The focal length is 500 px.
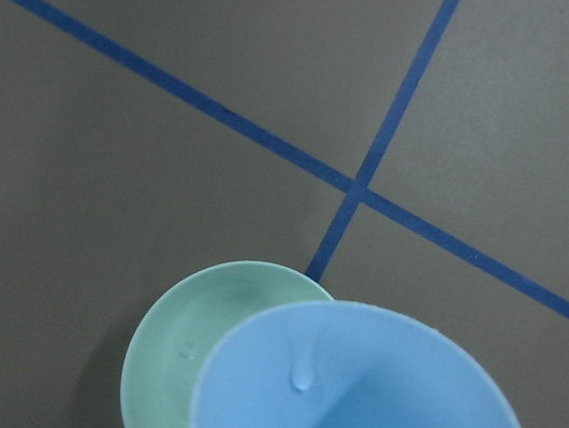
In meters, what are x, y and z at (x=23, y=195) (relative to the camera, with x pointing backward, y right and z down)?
(-0.282, -0.149, -0.011)

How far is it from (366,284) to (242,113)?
130 millimetres

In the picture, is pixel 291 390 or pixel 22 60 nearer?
pixel 291 390

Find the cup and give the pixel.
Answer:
(369, 401)

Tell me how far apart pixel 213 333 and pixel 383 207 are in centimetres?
12.9

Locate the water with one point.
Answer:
(304, 377)

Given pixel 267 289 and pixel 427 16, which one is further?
pixel 427 16

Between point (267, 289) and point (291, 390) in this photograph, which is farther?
point (267, 289)

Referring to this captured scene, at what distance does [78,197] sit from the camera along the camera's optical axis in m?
0.286

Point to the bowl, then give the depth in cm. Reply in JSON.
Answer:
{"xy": [172, 359], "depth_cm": 27.7}

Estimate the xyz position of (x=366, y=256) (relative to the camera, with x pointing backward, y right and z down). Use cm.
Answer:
(-30.7, 5.1, 2.6)

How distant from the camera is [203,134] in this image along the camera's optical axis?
301 mm

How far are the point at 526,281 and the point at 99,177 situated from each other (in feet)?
0.896

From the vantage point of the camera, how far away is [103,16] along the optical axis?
11.78 inches

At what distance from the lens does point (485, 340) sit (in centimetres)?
31.1

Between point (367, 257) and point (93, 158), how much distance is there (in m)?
0.174

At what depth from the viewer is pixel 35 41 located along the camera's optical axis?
0.958 ft

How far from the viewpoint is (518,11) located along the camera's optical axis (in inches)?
13.39

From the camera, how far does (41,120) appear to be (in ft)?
0.944

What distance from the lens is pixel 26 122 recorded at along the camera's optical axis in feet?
0.940
